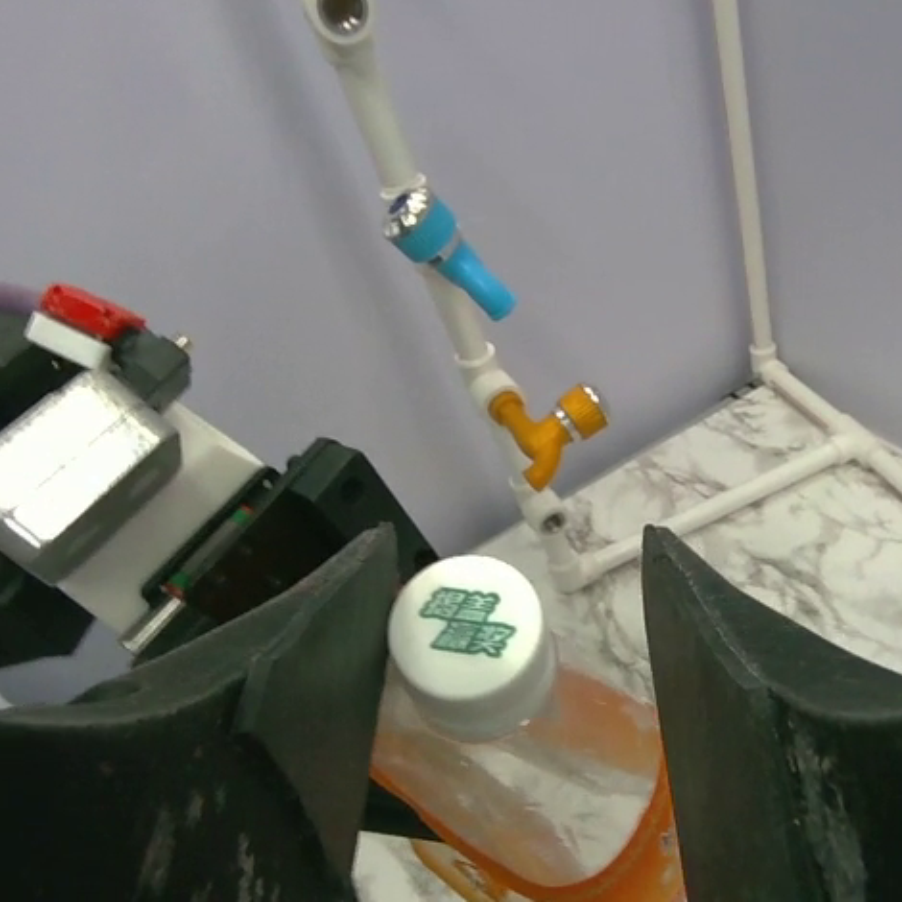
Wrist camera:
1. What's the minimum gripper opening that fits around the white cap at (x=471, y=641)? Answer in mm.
27mm
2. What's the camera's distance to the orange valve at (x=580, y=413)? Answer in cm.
55.9cm
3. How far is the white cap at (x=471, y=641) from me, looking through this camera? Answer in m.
0.136m
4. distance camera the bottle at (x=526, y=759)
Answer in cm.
17.3cm
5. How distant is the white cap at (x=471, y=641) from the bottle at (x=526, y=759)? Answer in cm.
5.3cm
